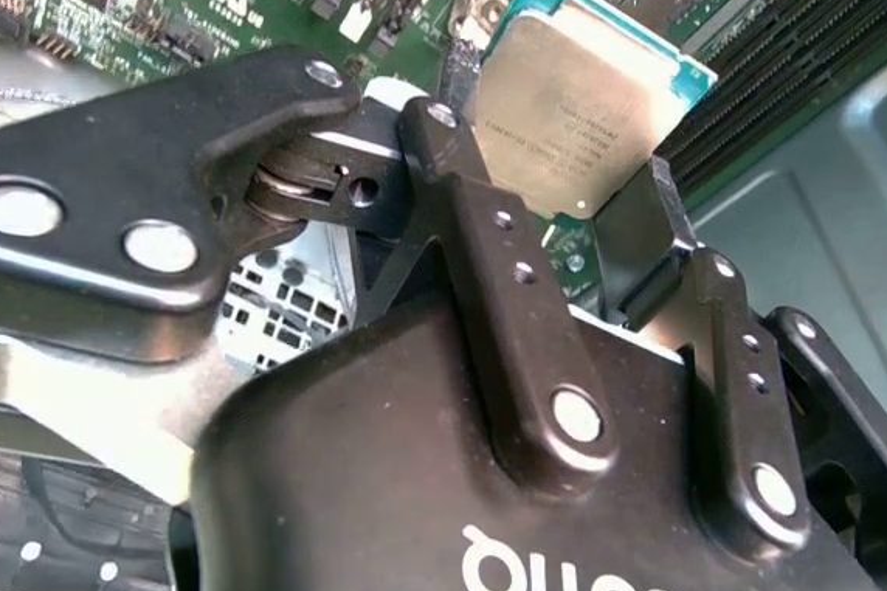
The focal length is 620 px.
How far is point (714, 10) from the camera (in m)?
0.196
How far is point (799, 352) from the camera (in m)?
0.106
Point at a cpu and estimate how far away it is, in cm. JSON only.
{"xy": [586, 86], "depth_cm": 12.3}
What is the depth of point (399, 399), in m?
0.061
